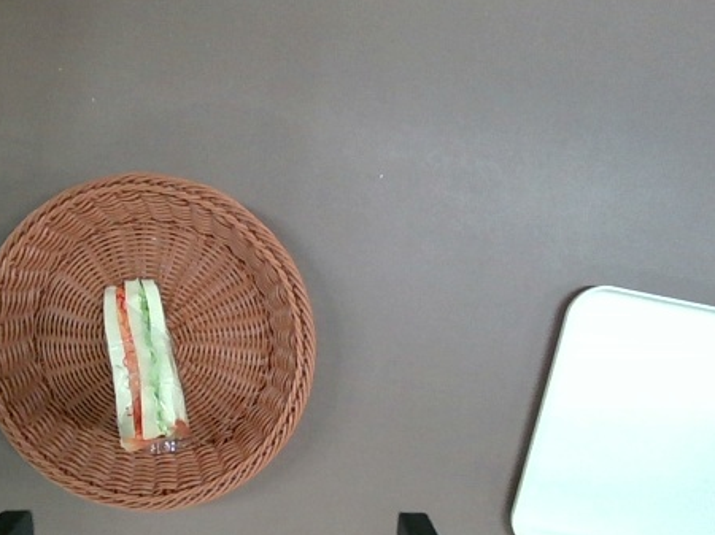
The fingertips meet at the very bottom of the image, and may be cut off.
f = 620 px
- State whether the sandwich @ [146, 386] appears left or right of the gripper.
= left
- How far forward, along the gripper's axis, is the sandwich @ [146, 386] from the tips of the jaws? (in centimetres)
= 32.3
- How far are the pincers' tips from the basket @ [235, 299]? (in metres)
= 0.411
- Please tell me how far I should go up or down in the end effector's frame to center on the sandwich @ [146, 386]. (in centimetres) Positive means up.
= -5.1
